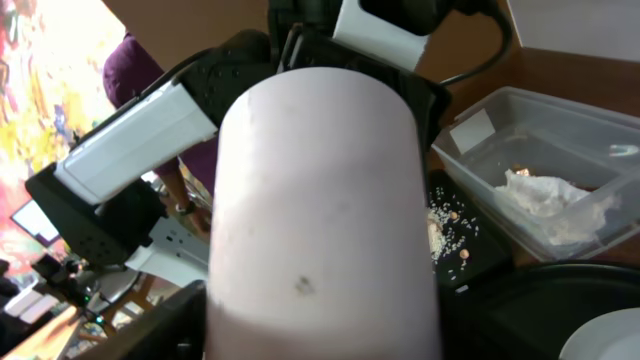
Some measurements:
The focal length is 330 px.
- the point at <305, 220> compared to the point at <530, 252>, nearer: the point at <305, 220>
- depth of the point at <97, 44>: 203.6 centimetres
- more remote of the point at <153, 16> and the point at <152, 193>: the point at <153, 16>
- depth to the point at <435, 215>: 62.9 centimetres
- the point at <269, 298> depth: 6.9 centimetres
- line length the point at <305, 220> to the point at <97, 44>: 255.4 centimetres
